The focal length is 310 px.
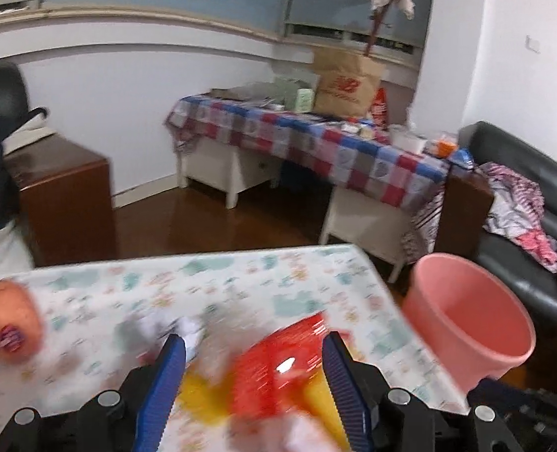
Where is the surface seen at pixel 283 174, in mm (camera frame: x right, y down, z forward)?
(31, -320, 1882)

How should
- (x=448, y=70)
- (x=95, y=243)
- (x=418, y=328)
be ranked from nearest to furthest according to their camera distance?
(x=418, y=328)
(x=95, y=243)
(x=448, y=70)

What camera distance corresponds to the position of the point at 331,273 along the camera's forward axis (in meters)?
0.41

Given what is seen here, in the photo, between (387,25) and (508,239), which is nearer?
(508,239)

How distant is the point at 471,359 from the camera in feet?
0.90

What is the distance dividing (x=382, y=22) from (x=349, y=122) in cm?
82.1

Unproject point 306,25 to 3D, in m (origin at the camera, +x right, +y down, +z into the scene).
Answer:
(0.213, -1.359, 1.727)

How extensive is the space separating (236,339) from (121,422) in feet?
0.58

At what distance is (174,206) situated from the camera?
150.8 cm

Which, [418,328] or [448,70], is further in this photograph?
[448,70]

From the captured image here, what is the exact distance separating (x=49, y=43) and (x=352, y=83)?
1.31m

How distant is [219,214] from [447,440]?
1488 mm

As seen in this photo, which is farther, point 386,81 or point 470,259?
point 386,81

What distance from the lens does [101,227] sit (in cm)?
52.1

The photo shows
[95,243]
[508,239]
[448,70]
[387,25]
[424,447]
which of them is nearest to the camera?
[424,447]

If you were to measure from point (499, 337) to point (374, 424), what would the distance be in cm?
47.8

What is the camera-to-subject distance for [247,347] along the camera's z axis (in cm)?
22.8

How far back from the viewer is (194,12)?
4.023 ft

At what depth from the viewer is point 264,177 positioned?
174.1 cm

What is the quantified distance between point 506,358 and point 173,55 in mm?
1635

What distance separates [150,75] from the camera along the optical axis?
4.082ft

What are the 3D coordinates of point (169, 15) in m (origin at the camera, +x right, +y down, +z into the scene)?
(-0.462, -0.980, 1.081)

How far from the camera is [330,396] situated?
0.20 meters
